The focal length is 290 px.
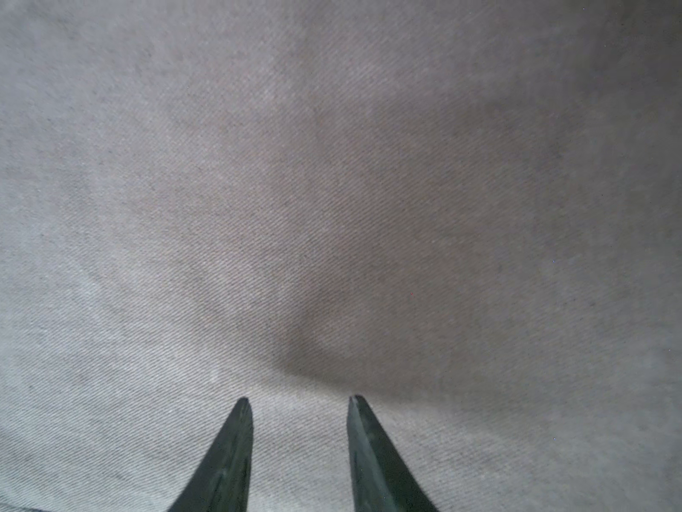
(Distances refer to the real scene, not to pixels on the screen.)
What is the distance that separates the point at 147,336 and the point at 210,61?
10.3 centimetres

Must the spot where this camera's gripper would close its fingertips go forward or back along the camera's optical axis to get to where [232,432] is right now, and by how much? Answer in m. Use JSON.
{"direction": "back", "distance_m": 0.021}

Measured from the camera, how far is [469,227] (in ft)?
0.33

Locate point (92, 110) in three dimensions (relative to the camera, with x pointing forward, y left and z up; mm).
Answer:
(100, 96, 52)

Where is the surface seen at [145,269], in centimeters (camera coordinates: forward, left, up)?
(10.7, 7.9, -0.5)

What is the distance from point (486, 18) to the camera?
0.09 metres

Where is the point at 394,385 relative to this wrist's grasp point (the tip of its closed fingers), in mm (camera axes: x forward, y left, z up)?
(17, -30, 4)

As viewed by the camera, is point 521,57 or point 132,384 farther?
point 132,384

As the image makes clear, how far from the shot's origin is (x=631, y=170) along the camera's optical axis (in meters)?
0.10

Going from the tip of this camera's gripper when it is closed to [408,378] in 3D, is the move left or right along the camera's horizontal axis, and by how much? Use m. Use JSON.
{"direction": "right", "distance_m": 0.036}

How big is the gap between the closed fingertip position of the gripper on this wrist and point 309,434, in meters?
0.03

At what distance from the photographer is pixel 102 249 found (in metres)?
0.11

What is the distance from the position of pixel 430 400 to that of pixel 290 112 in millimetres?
110

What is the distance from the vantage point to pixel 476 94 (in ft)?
0.31

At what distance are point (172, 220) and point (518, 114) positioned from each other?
12.3 cm

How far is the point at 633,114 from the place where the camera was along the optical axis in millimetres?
96

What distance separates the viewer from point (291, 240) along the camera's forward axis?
0.10 m

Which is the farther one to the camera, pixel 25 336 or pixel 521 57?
pixel 25 336

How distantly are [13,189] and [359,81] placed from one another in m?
0.15

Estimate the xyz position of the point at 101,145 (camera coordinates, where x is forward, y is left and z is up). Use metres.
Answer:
(0.101, 0.094, 0.040)

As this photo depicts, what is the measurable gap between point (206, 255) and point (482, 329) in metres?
0.10

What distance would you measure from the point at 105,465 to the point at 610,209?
0.723 ft

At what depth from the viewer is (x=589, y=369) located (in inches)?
4.21

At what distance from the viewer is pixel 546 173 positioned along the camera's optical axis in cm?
9.8
